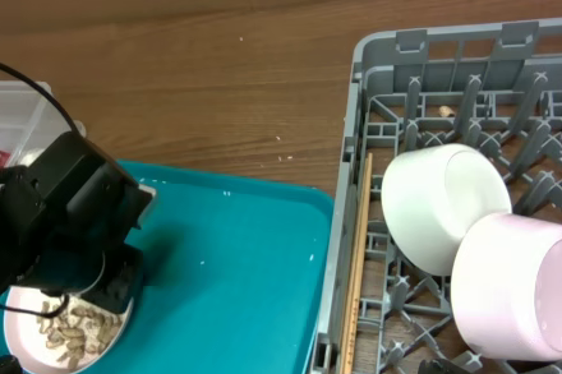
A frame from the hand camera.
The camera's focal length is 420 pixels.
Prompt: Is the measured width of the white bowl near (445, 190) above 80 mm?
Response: Yes.

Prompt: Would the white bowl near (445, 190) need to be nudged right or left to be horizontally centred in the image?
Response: Left.

